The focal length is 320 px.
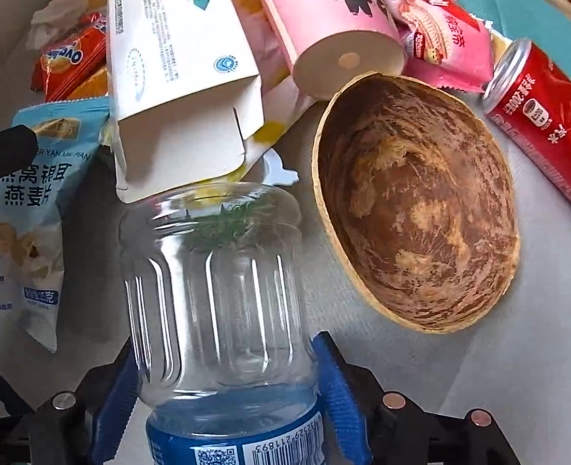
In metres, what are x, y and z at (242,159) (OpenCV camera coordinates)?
(-0.016, -0.028, 0.121)

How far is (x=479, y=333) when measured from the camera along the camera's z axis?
0.13 metres

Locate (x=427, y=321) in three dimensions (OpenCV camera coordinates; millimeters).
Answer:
(55, 32, 108)

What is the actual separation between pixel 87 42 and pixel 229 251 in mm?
171

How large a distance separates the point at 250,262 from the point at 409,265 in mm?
79

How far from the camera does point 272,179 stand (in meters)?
0.13

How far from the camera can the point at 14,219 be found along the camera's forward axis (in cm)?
10.9

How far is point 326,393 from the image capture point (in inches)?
3.81

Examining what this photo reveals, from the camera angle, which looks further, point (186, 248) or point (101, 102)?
point (101, 102)

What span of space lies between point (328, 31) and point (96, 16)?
19.8 centimetres

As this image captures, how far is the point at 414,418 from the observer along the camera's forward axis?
6.9cm

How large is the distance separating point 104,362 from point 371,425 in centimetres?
13.2

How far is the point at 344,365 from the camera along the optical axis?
0.319 ft

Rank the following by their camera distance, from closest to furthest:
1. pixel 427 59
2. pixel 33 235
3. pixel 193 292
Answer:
pixel 193 292 → pixel 33 235 → pixel 427 59

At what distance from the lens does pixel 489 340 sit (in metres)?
0.12

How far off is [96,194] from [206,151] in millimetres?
80

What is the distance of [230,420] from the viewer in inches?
3.02

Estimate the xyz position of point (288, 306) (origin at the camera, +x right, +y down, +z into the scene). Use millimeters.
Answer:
(1, 23, 100)

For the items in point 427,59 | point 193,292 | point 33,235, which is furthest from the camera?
point 427,59

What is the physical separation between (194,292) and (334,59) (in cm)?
10.2

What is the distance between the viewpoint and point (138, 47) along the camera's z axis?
0.368 ft

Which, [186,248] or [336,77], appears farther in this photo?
[336,77]
